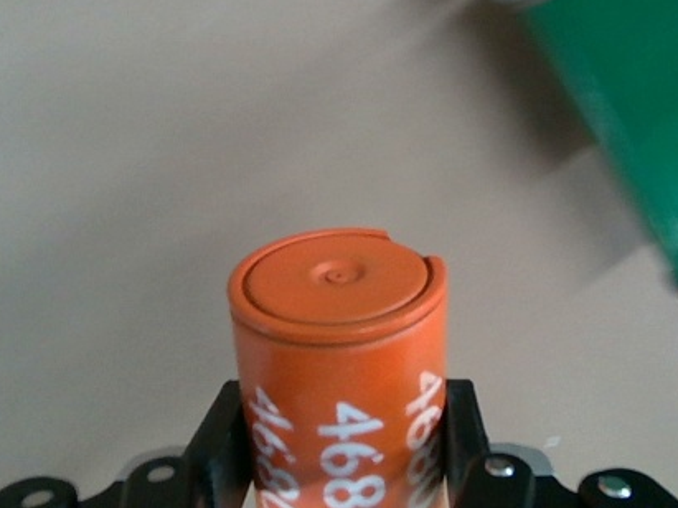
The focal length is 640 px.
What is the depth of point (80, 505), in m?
0.111
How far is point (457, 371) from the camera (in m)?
0.347
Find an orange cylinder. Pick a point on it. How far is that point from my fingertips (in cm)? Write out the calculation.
Where the fingertips would meet: at (349, 413), depth: about 16.4 cm
Orange cylinder: at (339, 312), depth: about 12.2 cm
Forward = object depth - fingertip depth = 12.2 - 16.4 = -4.2 cm
Right of the fingertips: about 0.1 cm
Down from the fingertips: about -3.5 cm
Total distance = sqrt(forward^2 + right^2 + down^2) = sqrt((-4.2)^2 + 0.1^2 + (-3.5)^2) = 5.5 cm
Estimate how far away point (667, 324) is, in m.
0.371
